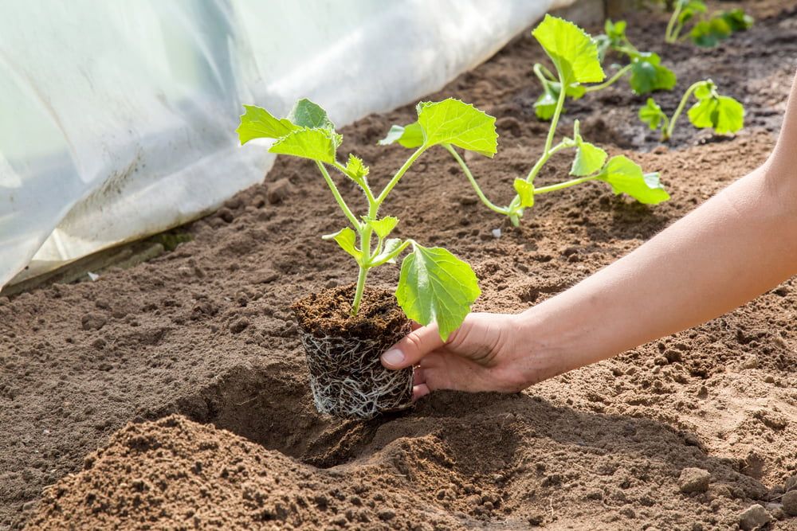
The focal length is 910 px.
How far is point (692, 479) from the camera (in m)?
1.586
